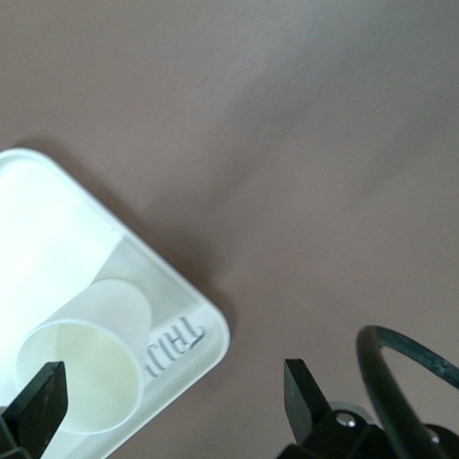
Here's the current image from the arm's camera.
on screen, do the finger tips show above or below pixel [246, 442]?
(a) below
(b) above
(b)
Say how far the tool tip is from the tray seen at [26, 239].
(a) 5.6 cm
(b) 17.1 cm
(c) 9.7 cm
(b)
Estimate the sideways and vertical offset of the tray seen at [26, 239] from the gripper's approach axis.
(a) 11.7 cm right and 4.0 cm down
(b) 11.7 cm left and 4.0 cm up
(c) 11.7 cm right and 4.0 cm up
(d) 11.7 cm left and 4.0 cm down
(b)
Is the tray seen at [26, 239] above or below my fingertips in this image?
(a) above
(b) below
(a)
